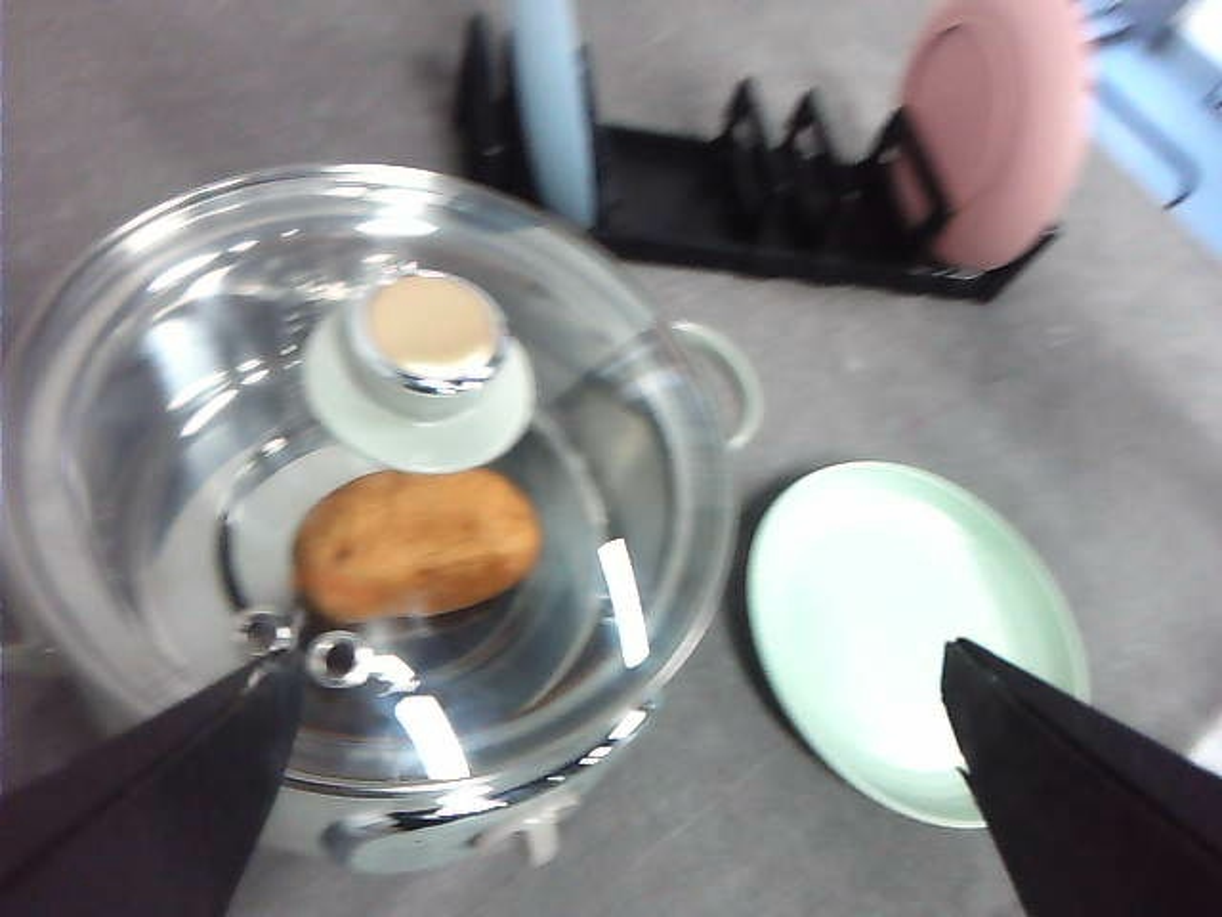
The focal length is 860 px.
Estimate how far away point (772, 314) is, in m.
0.60
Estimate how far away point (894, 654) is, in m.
0.49
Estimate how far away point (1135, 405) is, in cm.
67.3
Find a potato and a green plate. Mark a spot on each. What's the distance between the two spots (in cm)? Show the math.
Potato: at (396, 543), depth ≈ 32.5 cm
Green plate: at (881, 562), depth ≈ 52.1 cm
Offset in the image plane ≈ 23.9 cm
Depth offset = 52.1 - 32.5 = 19.6 cm
Distance = √(offset in the image plane² + depth offset²) = √(23.9² + 19.6²) = 30.9 cm
